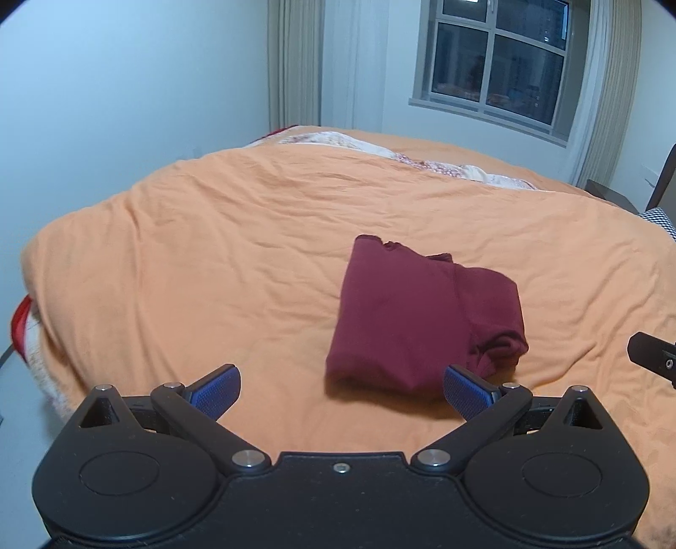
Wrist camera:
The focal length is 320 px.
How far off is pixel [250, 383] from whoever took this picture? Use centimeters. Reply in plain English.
About 37.0 centimetres.
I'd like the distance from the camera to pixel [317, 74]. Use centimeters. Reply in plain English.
Approximately 230.6 centimetres.
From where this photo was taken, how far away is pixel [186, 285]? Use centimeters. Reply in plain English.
48.5 centimetres, roughly.
